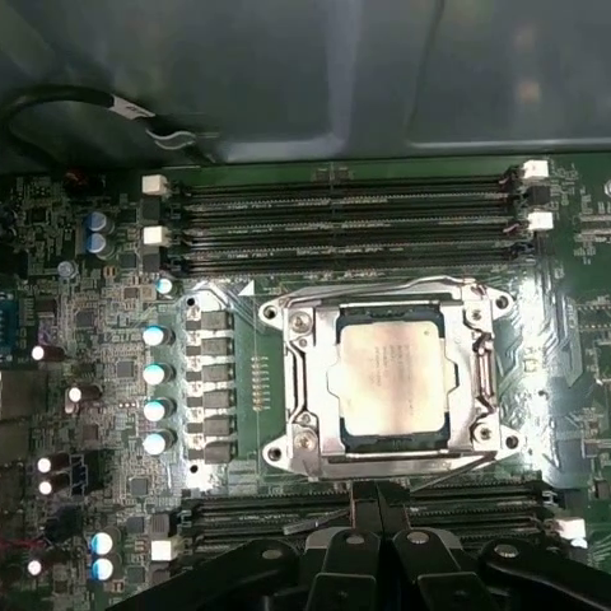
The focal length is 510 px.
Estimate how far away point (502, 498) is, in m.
0.196
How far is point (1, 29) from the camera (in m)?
0.128
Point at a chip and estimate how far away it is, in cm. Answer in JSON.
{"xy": [395, 382], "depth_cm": 19.5}
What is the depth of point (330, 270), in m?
0.206
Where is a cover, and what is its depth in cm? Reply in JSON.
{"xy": [479, 377], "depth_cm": 19.8}
